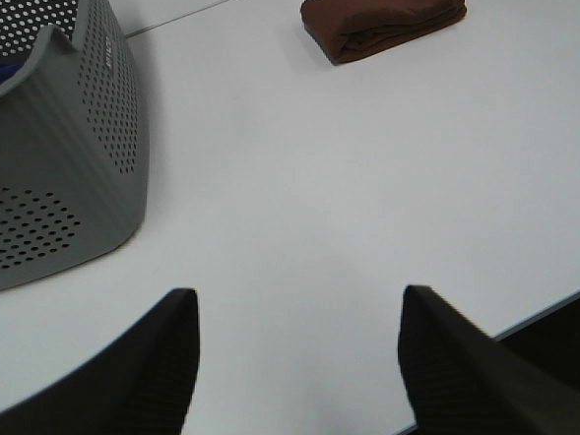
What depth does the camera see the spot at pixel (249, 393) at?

about 36.3 cm

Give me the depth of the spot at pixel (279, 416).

about 35.0 cm

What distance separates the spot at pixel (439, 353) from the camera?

about 9.5 cm

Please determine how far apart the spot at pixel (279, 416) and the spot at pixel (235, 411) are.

about 3.2 cm

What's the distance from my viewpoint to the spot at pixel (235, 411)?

about 35.7 cm

